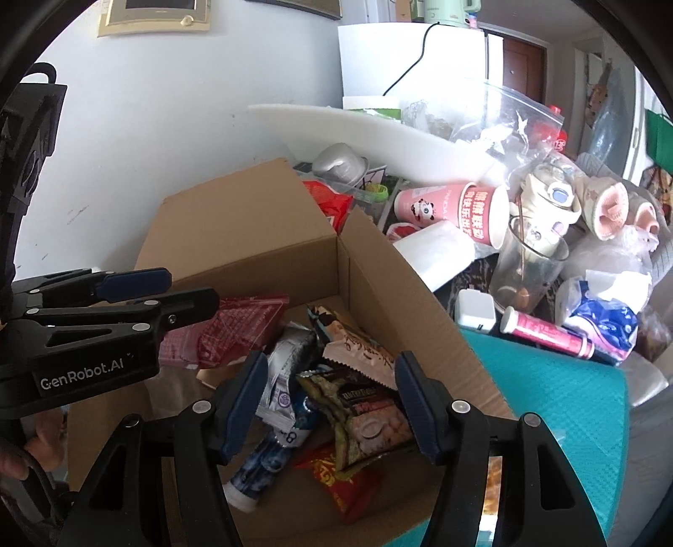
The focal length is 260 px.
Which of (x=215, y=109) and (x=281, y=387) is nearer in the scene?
(x=281, y=387)

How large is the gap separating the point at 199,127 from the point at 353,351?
0.50 m

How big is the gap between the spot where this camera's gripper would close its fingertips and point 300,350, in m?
0.08

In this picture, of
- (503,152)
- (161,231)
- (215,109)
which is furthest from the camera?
(215,109)

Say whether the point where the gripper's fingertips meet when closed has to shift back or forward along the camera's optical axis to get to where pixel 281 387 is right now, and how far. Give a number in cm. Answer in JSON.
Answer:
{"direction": "forward", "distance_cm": 4.8}

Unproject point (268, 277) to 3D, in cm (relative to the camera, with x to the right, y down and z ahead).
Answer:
(-6.3, -1.0, 25.5)

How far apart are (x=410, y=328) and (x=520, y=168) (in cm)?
34.7

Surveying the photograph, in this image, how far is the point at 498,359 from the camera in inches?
8.96

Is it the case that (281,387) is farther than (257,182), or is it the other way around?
(257,182)

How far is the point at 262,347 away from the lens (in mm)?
203

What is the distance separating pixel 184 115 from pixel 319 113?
0.28 metres

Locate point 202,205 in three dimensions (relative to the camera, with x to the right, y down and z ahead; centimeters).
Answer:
(-18.1, -11.5, 31.9)

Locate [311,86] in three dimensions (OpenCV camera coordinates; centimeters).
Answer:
(-6.3, -64.7, 64.9)

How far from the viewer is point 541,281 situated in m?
0.22

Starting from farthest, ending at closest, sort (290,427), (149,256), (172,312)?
1. (149,256)
2. (290,427)
3. (172,312)

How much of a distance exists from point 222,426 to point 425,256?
273 millimetres

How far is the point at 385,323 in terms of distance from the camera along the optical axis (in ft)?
0.63

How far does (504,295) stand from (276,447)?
29.5cm

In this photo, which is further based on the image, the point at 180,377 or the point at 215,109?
the point at 215,109

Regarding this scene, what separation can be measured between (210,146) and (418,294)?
50.8 centimetres

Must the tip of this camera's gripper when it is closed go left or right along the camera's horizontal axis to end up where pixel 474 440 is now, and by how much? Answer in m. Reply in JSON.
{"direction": "right", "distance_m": 0.040}

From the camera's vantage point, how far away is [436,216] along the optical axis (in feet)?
1.11

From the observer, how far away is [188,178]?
41.8 cm

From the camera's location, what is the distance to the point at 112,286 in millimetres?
121

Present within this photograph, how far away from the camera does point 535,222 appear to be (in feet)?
0.85

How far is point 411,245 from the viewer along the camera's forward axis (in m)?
0.30

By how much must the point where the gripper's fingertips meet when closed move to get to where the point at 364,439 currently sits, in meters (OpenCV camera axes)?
(0.021, 0.064, 0.019)
